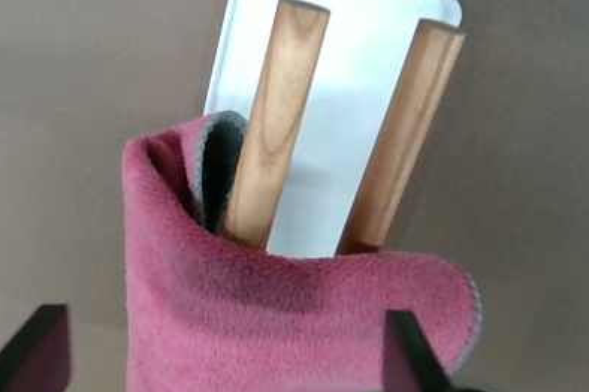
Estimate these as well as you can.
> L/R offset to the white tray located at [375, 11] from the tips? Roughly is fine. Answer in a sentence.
The left/right displacement of the white tray located at [375, 11] relative to the tool tip is 6 cm to the right.
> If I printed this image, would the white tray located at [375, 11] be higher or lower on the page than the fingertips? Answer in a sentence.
In the image, the white tray located at [375, 11] appears higher than the fingertips.
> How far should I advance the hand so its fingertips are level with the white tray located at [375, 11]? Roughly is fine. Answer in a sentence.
In the gripper's forward direction, the gap from the tips to the white tray located at [375, 11] measures 12 cm.
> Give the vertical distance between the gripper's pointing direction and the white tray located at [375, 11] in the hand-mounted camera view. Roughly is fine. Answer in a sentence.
Looking through the wrist camera, the vertical separation between the gripper's forward line and the white tray located at [375, 11] is 11 cm up.
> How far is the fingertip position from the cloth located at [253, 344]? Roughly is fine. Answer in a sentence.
The distance from the fingertips to the cloth located at [253, 344] is 1 cm.
